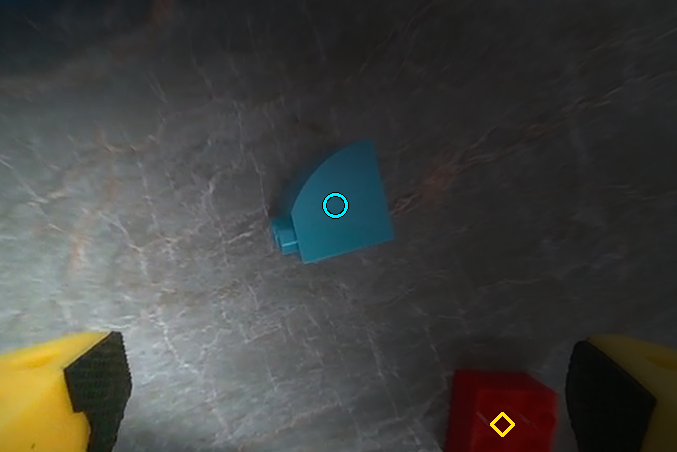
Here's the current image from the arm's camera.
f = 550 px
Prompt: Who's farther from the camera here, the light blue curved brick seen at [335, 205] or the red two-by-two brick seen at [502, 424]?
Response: red two-by-two brick

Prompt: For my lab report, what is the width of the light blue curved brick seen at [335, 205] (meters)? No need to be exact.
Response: 0.03

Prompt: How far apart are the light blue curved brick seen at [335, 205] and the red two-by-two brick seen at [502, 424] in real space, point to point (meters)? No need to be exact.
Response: 0.10

